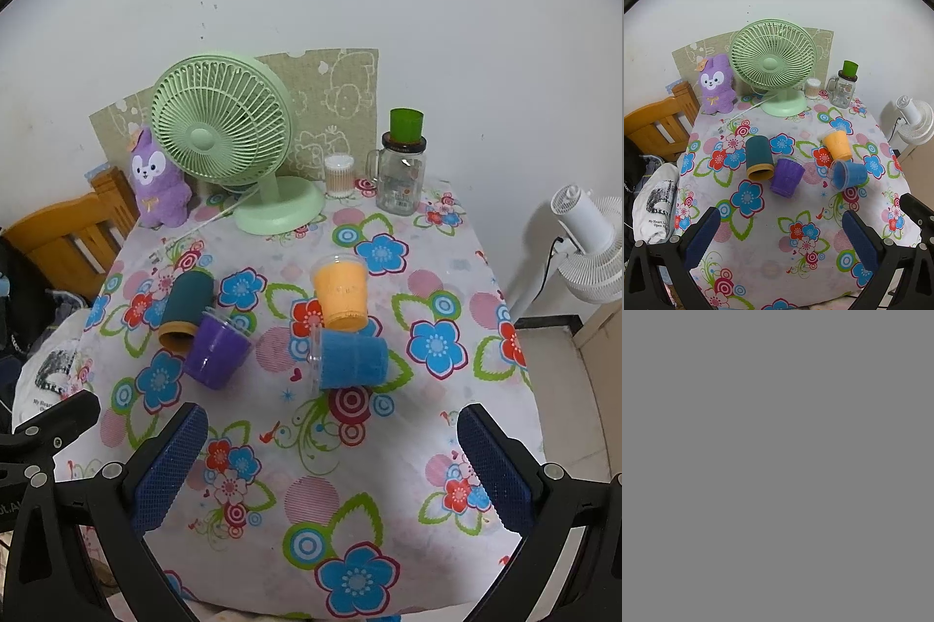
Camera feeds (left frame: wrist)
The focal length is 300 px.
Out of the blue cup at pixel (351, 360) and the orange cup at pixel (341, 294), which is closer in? In the depth comparison of the blue cup at pixel (351, 360) and the orange cup at pixel (341, 294), the closer one is the blue cup.
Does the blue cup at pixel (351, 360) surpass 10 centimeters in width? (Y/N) N
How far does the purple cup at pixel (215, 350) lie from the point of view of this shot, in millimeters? The purple cup at pixel (215, 350) has a depth from the camera of 329 millimeters.
